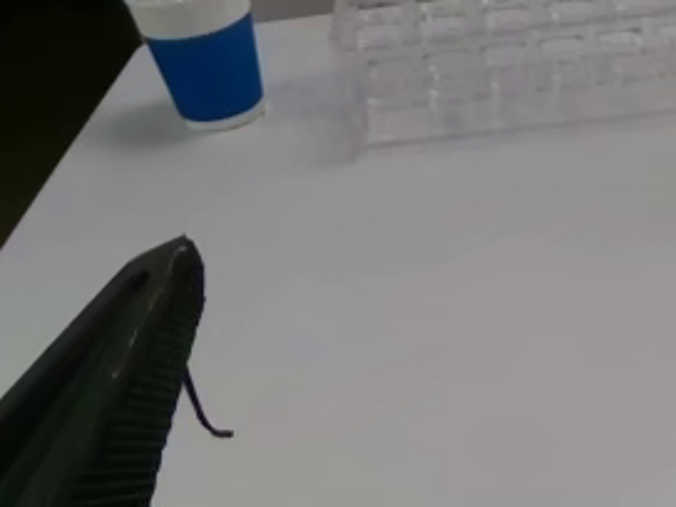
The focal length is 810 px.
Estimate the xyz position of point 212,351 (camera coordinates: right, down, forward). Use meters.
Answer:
(-0.057, 0.046, 0.379)

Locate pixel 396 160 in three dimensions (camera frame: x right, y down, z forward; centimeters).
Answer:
(3.6, -5.5, 48.4)

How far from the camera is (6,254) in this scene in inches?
18.82

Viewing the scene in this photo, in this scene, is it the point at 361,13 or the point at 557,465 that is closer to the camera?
the point at 557,465

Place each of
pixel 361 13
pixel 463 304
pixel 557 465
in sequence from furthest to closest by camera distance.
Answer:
pixel 361 13
pixel 463 304
pixel 557 465

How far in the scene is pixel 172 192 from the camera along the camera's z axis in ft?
1.651

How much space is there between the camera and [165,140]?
1.840 ft

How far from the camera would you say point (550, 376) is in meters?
0.324

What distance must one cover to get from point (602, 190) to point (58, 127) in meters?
2.333

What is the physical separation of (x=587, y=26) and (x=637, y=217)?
0.126 meters

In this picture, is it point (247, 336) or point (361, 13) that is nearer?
point (247, 336)

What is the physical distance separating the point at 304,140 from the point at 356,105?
1.92 inches

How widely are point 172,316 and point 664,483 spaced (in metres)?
0.229

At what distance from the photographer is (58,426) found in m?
0.084

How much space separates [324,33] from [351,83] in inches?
7.81

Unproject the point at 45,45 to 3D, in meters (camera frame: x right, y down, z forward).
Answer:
(-1.034, -0.740, 3.063)

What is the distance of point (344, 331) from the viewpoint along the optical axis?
0.371 m

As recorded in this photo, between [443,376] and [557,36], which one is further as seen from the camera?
[557,36]

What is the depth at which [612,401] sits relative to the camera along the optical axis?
30.6 cm

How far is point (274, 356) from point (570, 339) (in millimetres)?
132

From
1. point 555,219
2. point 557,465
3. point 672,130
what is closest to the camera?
point 557,465

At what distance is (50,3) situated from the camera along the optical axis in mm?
3431

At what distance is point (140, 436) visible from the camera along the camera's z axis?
0.307ft
